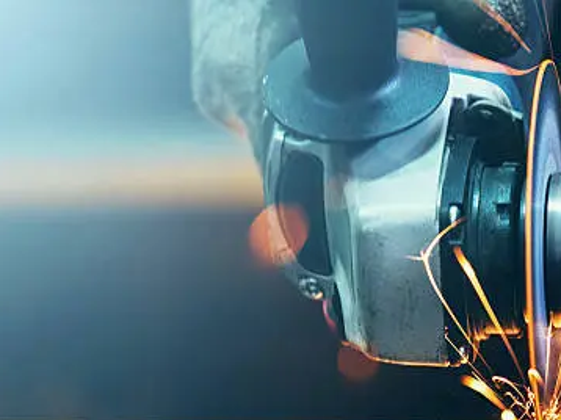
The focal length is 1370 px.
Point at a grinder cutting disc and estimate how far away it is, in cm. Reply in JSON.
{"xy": [536, 221], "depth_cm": 46.5}
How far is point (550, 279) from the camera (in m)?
0.473
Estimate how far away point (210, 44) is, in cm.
53.3
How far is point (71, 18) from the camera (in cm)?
68.7
